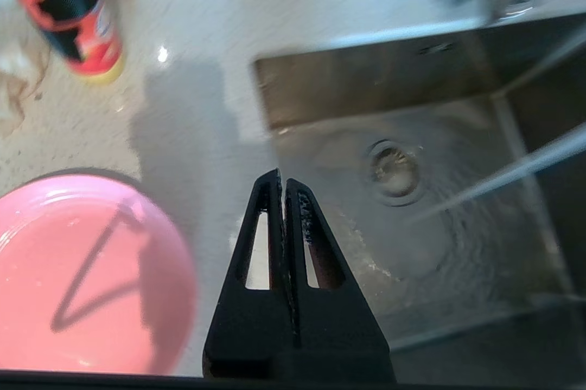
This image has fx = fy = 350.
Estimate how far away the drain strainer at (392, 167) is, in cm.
61.1
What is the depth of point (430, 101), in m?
0.618
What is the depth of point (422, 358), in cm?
48.9
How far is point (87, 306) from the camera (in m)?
0.302
